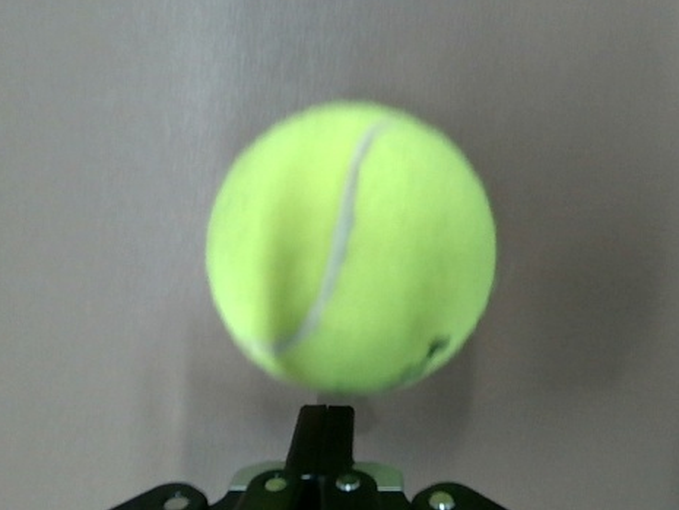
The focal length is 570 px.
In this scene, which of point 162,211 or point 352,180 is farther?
point 162,211

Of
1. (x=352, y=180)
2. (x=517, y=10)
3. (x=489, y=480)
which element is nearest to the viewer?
(x=352, y=180)

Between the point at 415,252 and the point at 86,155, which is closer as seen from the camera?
the point at 415,252

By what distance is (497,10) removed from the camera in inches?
5.74

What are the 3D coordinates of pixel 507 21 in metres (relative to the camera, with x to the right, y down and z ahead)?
(0.045, -0.063, 0.146)

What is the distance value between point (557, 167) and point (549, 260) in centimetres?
2.6

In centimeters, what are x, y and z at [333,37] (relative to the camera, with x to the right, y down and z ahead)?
(-0.2, -5.8, 14.9)

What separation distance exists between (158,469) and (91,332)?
4.5 cm

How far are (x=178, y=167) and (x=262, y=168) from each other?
4.2 centimetres

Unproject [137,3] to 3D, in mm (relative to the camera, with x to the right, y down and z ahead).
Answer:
(-54, -67, 149)

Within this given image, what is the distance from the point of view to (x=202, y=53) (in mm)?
151

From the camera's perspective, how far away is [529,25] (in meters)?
0.146

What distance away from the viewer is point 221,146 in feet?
0.509

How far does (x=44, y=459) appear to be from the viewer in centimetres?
17.3

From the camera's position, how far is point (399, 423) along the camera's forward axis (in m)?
0.167

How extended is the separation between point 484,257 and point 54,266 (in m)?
0.118

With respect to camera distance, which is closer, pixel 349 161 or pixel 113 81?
pixel 349 161

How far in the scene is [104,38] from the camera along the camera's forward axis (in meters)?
0.151

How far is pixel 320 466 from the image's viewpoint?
0.131 meters

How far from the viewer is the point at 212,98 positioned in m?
0.153

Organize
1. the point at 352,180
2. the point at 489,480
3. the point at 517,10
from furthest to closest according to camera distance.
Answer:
the point at 489,480
the point at 517,10
the point at 352,180

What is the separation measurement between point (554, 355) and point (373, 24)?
10.6 cm

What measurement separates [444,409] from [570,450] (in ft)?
0.129
